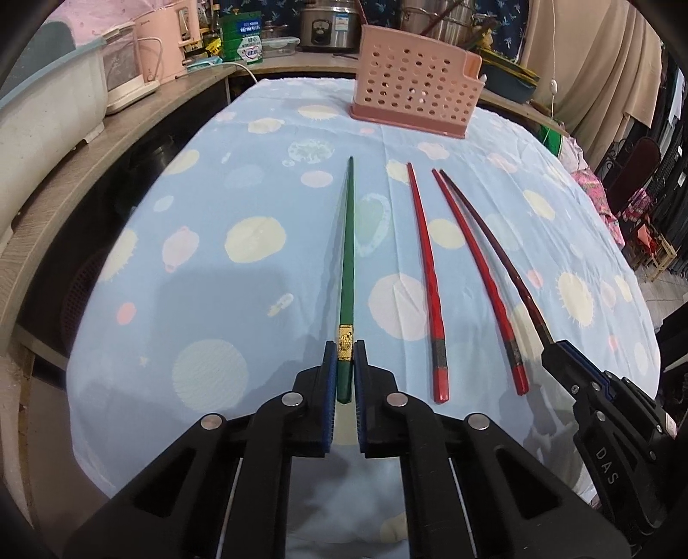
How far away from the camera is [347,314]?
144mm

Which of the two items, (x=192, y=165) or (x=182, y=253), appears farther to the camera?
(x=192, y=165)

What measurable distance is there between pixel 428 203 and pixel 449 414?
0.178 m

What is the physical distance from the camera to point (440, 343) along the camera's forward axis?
152 millimetres

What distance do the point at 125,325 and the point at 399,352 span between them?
18.9 centimetres

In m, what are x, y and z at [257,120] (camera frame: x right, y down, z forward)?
(-0.118, -0.214, 0.298)

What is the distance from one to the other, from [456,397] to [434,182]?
207mm

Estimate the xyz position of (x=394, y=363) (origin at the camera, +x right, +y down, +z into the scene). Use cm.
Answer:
(2.8, 4.9, 14.6)

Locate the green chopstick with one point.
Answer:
(347,257)

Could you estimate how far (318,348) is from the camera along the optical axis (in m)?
0.147

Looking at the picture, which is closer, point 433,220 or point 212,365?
point 212,365

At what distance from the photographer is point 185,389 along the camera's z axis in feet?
0.405

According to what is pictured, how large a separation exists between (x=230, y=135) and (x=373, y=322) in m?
0.287

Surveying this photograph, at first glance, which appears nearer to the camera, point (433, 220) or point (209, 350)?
point (209, 350)

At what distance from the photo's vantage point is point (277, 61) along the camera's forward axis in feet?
1.862

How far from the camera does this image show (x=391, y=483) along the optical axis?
105mm

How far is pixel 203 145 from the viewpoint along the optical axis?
0.265m

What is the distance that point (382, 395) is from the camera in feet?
0.275
